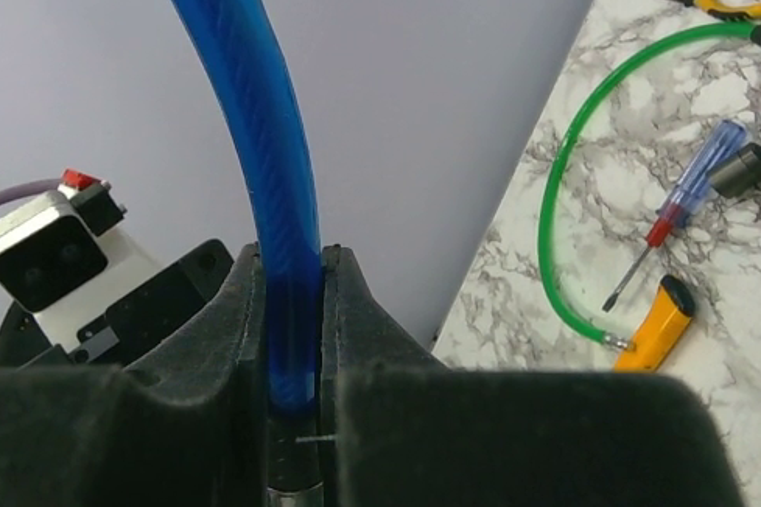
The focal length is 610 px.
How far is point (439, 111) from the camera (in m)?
0.83
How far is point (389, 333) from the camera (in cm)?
9.1
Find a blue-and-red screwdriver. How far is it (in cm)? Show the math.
Pixel: (690, 193)
Edges: (608, 310), (736, 123)
Apparent span = sqrt((736 - 608)**2 + (310 - 123)**2) = 227 px
Real span ~ 19.5 cm
Distance = focal length * real span / apparent span = 610 * 19.5 / 227 = 52.4 cm
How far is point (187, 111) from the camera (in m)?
0.76
